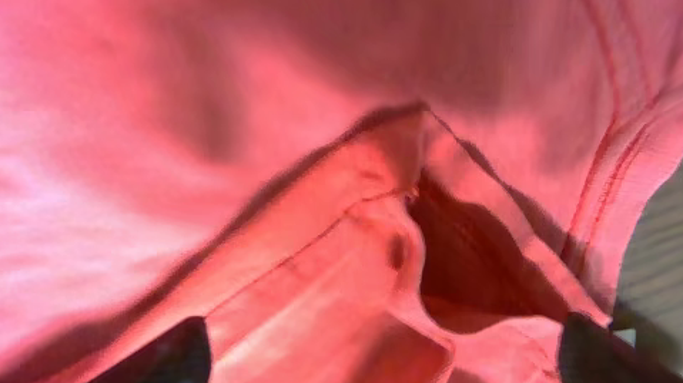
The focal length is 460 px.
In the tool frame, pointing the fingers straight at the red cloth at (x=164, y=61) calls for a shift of 5.4 cm left and 5.1 cm up.
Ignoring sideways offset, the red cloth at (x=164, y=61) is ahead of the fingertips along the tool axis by 4.4 cm.
